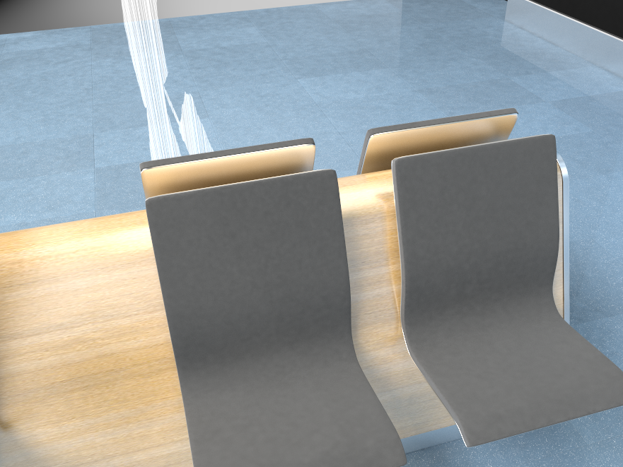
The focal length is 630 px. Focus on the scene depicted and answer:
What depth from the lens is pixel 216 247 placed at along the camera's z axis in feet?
5.20

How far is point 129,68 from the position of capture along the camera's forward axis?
5009 millimetres

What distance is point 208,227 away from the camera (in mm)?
1573

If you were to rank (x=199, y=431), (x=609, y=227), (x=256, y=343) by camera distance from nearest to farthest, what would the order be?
(x=199, y=431) < (x=256, y=343) < (x=609, y=227)

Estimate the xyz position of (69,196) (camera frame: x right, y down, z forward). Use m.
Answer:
(-1.29, -0.20, 3.34)

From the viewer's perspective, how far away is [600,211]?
10.2 feet

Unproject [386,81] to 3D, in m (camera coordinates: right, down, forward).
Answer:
(0.55, -1.12, 4.64)

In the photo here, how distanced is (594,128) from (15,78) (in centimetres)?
419

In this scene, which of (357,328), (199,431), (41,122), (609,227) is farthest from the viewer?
(41,122)

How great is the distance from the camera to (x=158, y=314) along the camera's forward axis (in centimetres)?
165

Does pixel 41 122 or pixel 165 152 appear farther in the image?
pixel 41 122

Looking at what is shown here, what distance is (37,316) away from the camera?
1573mm

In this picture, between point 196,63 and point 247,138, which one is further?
point 196,63

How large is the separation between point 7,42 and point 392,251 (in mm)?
5155

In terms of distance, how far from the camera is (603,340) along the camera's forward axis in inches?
92.5

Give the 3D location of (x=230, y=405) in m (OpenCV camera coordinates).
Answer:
(-0.21, 0.45, 1.63)

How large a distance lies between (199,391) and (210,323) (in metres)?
0.20

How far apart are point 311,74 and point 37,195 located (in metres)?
2.29

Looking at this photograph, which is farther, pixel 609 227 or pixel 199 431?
pixel 609 227

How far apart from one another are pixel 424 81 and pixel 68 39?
3.24 m

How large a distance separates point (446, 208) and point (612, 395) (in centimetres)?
65

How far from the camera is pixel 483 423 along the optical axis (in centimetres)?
155

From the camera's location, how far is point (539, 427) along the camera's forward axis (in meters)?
1.56
